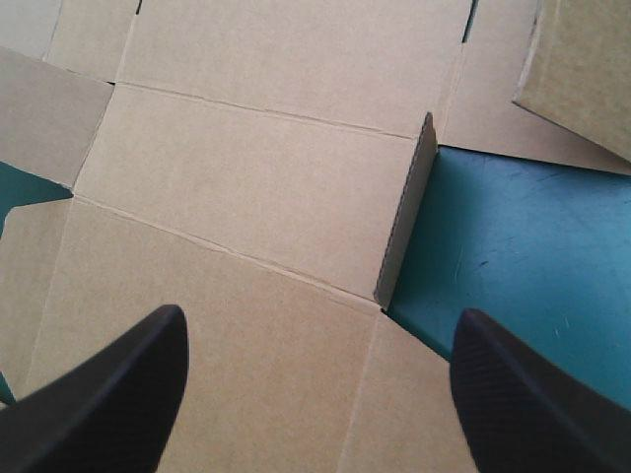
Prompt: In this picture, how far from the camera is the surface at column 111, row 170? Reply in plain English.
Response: Judging by eye, the surface at column 111, row 170 is 38.4 cm from the camera.

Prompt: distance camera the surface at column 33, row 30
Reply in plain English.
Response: Judging by eye, the surface at column 33, row 30 is 45.1 cm from the camera.

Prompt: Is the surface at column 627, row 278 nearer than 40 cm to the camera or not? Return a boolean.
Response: True

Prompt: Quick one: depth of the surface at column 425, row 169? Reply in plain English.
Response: From the lens, the surface at column 425, row 169 is about 26.6 cm away.

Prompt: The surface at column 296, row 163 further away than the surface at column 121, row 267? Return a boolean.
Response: False

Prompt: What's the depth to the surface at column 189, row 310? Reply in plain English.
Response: In this image, the depth of the surface at column 189, row 310 is roughly 33.5 cm.

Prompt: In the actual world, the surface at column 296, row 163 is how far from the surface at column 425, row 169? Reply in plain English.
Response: The distance from the surface at column 296, row 163 to the surface at column 425, row 169 is 8.7 cm.

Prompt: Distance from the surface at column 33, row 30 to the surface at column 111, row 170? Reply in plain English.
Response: The straight-line distance between the surface at column 111, row 170 and the surface at column 33, row 30 is 18.1 cm.

